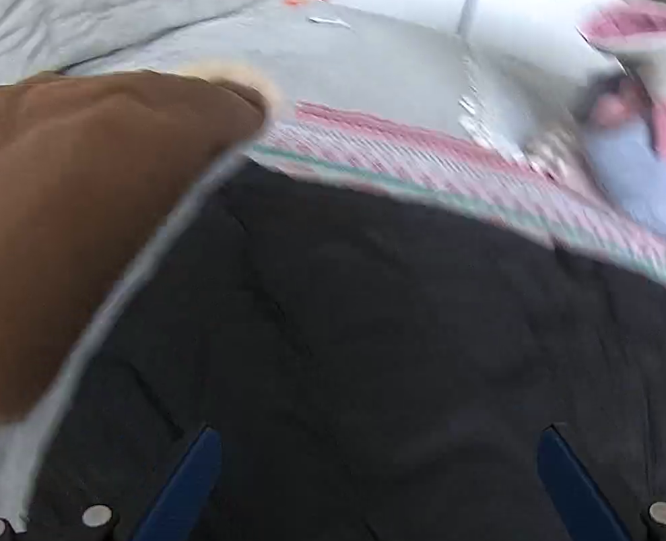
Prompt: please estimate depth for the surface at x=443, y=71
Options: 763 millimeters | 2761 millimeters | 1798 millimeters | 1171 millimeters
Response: 763 millimeters

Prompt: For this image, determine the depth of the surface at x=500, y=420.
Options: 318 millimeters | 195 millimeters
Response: 195 millimeters

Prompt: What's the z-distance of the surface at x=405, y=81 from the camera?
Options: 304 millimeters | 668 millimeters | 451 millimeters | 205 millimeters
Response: 668 millimeters

